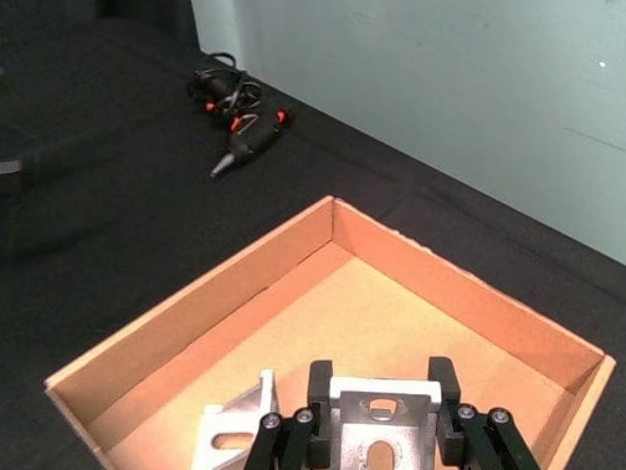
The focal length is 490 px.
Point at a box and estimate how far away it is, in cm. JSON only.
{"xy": [335, 287], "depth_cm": 33.2}
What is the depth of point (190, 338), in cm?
28.9
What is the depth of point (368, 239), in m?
0.340
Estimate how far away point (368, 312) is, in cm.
31.7
